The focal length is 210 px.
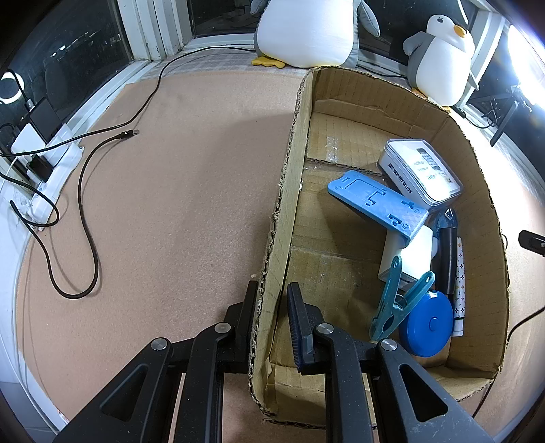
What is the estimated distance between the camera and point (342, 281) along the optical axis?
0.13 metres

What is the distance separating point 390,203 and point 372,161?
2.48 inches

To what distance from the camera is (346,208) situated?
0.16 metres

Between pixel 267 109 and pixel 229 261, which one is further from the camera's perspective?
pixel 267 109

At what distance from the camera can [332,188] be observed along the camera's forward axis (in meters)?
0.15

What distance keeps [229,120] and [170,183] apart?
0.10 meters

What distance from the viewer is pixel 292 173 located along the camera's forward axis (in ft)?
0.39

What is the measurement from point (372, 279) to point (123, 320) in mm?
192

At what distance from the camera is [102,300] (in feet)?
0.42

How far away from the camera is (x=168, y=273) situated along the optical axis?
0.459 ft

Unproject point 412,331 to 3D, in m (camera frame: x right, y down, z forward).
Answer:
(0.094, 0.067, 0.107)

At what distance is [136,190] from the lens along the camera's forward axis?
16.8 cm

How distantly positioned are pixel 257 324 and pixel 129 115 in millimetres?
328

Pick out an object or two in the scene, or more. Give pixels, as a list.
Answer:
- brown cardboard box (286, 191)

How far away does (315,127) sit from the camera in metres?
0.19

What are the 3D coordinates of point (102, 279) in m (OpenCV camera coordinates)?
(-0.148, 0.041, 0.134)

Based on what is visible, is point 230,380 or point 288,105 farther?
point 288,105

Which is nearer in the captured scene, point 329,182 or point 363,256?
point 363,256
